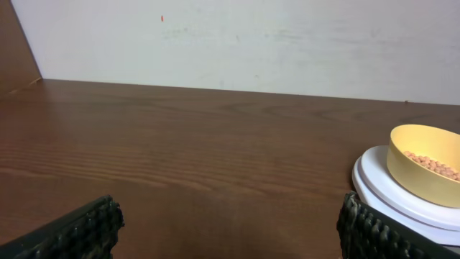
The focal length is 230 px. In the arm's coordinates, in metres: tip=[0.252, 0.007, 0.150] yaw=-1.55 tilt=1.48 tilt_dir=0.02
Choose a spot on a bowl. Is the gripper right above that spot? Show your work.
Bowl: pixel (424, 173)
Going straight down, the gripper lands: below the picture
Gap right in the picture ≈ 0.211 m
Gap up in the picture ≈ 0.125 m
Picture right, in the arm's axes = (cos(yaw), sin(yaw)) = (cos(-1.55), sin(-1.55)) = (0.021, -1.000)
Picture up, in the arm's axes = (-sin(yaw), cos(yaw)) = (1.000, 0.021)
Move = gap right · picture right + gap up · picture up = 0.211 · (0.021, -1.000) + 0.125 · (1.000, 0.021) = (0.129, -0.208) m
Goal = tip + move = (0.252, 0.007) + (0.129, -0.208) = (0.381, -0.201) m
Distance to move = √(0.129² + (-0.208)²) = 0.245 m
Lined up (within 0.02 m)? 0.245 ≥ 0.02, so no
